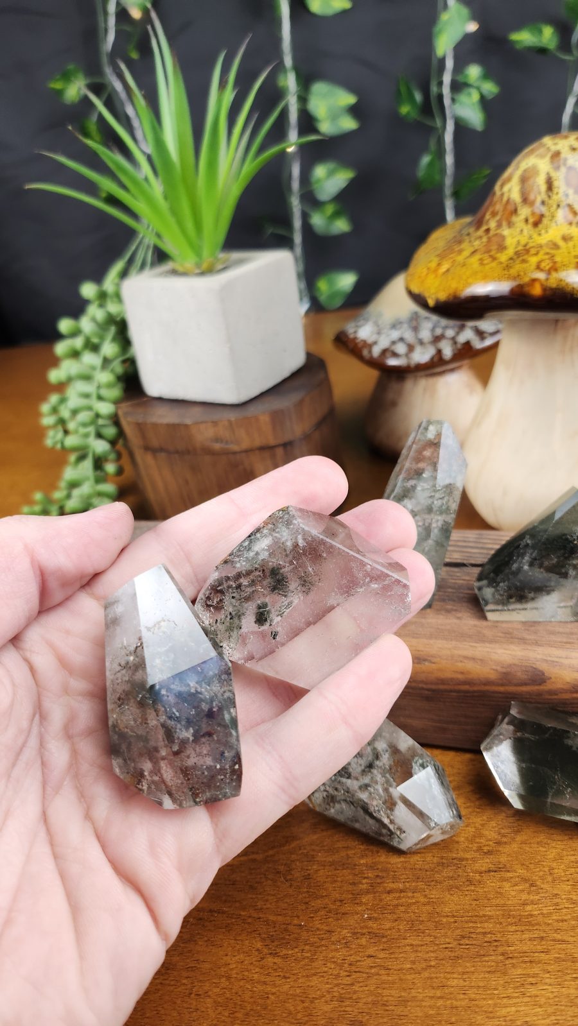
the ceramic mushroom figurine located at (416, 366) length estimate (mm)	84
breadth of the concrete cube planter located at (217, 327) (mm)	73
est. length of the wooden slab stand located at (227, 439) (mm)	91
